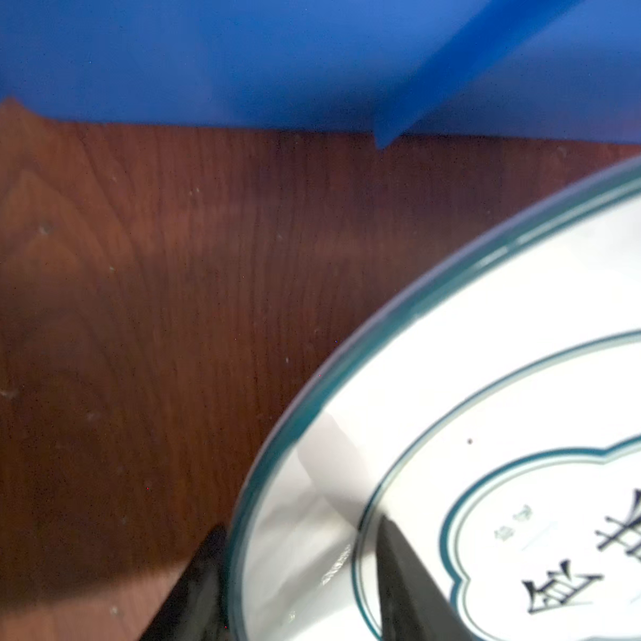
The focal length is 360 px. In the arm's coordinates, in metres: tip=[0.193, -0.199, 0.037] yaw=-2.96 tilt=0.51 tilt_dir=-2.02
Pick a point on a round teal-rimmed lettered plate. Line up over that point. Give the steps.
Round teal-rimmed lettered plate: pixel (572, 410)
Spot straight below the gripper: (303, 541)
Offset right in the picture ~ 0.058 m
Offset up in the picture ~ 0.034 m
Picture right, in the arm's axes = (cos(yaw), sin(yaw)) = (cos(-2.96), sin(-2.96)) = (-0.984, -0.181)
Picture up, in the arm's axes = (-sin(yaw), cos(yaw)) = (0.181, -0.984)
Move = offset right * picture right + offset up * picture up = 0.058 * (-0.984, -0.181) + 0.034 * (0.181, -0.984) = (-0.051, -0.044) m
Goal = tip + move = (0.193, -0.199) + (-0.051, -0.044) = (0.142, -0.243) m
Length of the move = sqrt((-0.051)**2 + (-0.044)**2) = 0.067 m
Lined up to begin with (within 0.02 m)? 0.067 >= 0.02, so no
